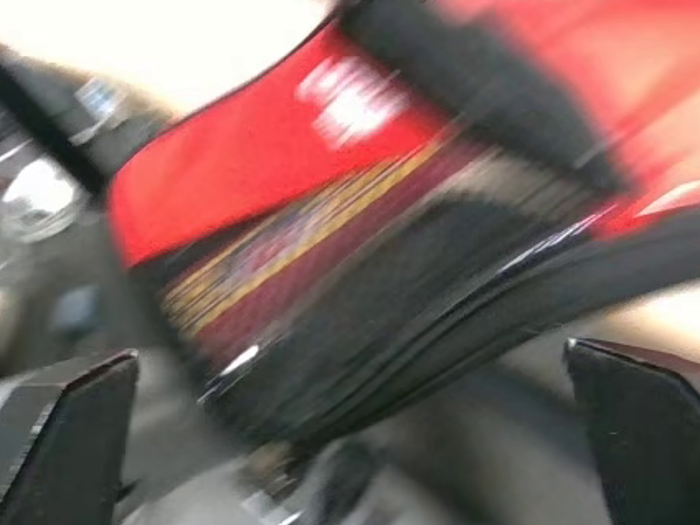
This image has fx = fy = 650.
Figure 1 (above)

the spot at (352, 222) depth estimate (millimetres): 184
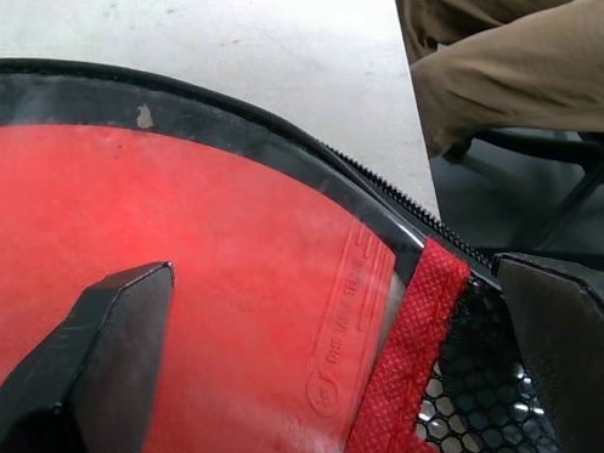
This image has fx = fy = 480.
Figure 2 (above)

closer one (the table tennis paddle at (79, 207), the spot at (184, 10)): table tennis paddle at (79, 207)
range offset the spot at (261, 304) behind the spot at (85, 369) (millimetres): 50
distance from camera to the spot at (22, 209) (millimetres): 117
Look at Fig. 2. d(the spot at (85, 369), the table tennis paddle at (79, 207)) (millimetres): 69
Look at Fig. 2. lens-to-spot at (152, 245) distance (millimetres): 117
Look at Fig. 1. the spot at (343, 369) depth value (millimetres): 173
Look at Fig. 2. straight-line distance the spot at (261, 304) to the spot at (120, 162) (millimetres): 55
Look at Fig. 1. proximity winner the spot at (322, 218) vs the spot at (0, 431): spot at (0, 431)
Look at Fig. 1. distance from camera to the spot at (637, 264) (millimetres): 165
